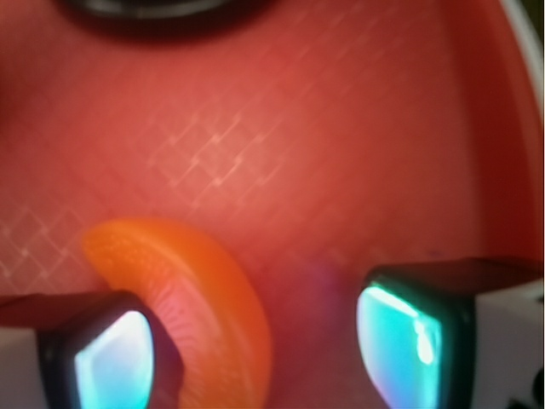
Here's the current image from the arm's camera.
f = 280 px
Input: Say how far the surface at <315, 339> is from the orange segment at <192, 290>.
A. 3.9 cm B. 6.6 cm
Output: A
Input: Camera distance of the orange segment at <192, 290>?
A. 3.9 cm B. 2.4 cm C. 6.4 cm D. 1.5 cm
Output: C
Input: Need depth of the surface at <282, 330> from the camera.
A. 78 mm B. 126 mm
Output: A
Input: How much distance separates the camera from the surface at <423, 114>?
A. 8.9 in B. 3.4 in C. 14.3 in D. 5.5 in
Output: B
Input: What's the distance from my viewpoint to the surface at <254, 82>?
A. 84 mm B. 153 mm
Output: A
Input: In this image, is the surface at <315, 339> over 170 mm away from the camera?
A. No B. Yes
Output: A
